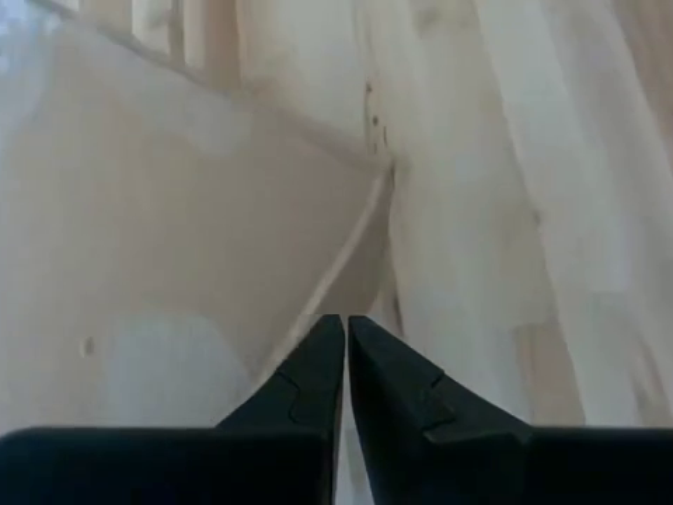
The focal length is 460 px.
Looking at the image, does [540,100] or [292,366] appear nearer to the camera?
[292,366]

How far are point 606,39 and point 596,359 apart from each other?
217 mm

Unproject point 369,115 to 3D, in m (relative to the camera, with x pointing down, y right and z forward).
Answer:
(-0.095, 0.022, 0.320)

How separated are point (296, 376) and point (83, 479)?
0.135 ft

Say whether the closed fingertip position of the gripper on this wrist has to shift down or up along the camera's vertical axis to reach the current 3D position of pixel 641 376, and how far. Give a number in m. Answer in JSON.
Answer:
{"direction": "down", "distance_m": 0.049}

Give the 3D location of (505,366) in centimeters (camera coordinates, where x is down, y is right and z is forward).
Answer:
(6.6, 9.7, 27.0)

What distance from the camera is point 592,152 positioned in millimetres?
302

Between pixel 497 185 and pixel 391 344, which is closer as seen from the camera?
pixel 391 344

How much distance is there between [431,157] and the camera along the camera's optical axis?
30.8cm

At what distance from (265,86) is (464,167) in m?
0.154

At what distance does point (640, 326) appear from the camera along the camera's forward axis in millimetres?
271

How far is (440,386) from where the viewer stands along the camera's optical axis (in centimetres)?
7.1

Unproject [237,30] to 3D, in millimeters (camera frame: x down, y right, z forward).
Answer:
(-173, -77, 348)

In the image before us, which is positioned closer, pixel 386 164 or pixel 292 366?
pixel 292 366

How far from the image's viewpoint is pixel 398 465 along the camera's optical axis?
70 mm

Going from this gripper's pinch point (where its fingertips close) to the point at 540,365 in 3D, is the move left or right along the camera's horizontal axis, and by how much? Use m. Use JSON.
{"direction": "right", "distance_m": 0.115}

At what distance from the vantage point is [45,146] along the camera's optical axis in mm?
274

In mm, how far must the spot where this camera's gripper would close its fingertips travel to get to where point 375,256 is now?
185

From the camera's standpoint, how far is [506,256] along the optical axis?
28.7 cm

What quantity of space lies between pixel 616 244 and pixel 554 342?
72 mm

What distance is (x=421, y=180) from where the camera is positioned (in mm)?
304

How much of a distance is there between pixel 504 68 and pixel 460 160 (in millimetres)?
77

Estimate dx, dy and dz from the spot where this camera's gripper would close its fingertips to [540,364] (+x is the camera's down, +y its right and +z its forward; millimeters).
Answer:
(44, 115, 159)

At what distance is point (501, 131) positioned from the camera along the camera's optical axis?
0.310 meters
